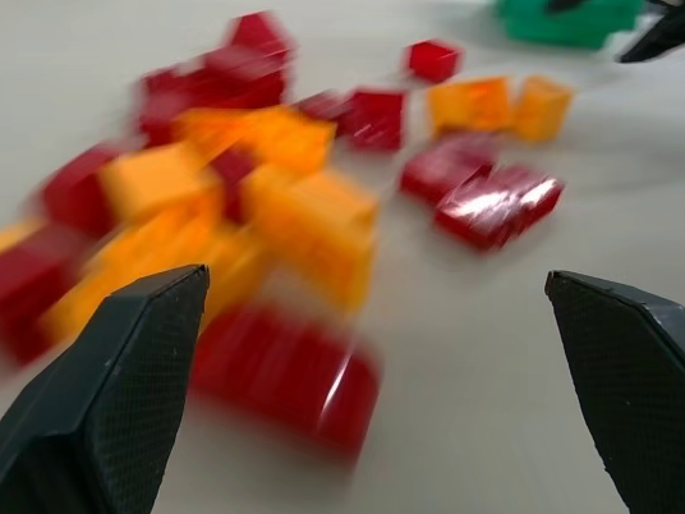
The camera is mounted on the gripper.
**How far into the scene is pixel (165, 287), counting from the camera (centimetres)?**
8.4 cm

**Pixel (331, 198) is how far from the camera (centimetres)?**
18.2 cm

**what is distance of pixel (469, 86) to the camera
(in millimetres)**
305 mm

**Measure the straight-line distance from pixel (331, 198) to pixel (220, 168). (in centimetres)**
5.6 cm

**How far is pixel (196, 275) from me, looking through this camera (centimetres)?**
10.0 cm

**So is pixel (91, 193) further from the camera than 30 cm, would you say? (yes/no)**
no

